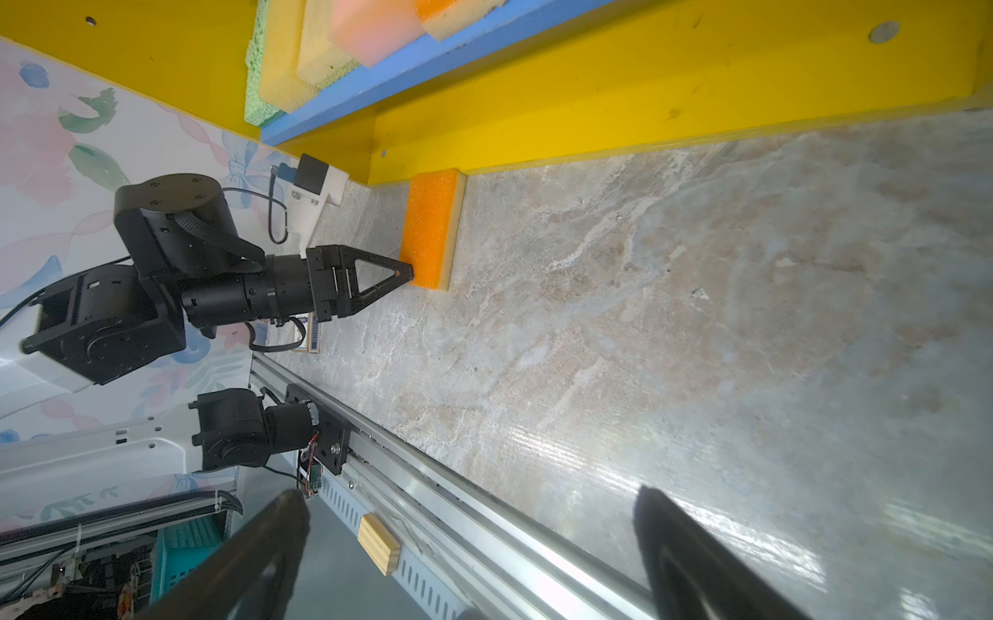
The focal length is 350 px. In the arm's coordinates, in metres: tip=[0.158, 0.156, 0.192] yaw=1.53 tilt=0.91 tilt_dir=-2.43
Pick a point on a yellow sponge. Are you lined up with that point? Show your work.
Yellow sponge: pixel (284, 91)
Spot straight below the gripper: (648, 422)
Error right in the image ≈ -0.213 m
Error up in the image ≈ 0.244 m
Image right, in the arm's axes = (cos(yaw), sin(yaw)) = (cos(1.53), sin(1.53)) = (0.041, 0.999)
Image up, in the arm's axes = (-sin(yaw), cos(yaw)) = (-0.999, 0.041)
Move = error right × image right + error up × image up = -0.213 × (0.041, 0.999) + 0.244 × (-0.999, 0.041) = (-0.252, -0.203) m
Target = tip + move = (0.158, 0.156) + (-0.252, -0.203) = (-0.094, -0.047) m
Distance to move = √((-0.252)² + (-0.203)²) = 0.324 m
Lined up (within 0.02 m)? 0.324 ≥ 0.02, so no
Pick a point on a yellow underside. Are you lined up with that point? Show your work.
Yellow underside: pixel (680, 72)
Spot straight below the gripper: (648, 422)
Error right in the image ≈ 0.039 m
Error up in the image ≈ 0.213 m
Image right, in the arm's axes = (cos(yaw), sin(yaw)) = (cos(1.53), sin(1.53)) = (0.041, 0.999)
Image up, in the arm's axes = (-sin(yaw), cos(yaw)) = (-0.999, 0.041)
Move = error right × image right + error up × image up = 0.039 × (0.041, 0.999) + 0.213 × (-0.999, 0.041) = (-0.211, 0.048) m
Target = tip + move = (0.158, 0.156) + (-0.211, 0.048) = (-0.053, 0.204) m
Distance to move = √((-0.211)² + 0.048²) = 0.216 m
Lined up (within 0.02 m)? 0.216 ≥ 0.02, so no
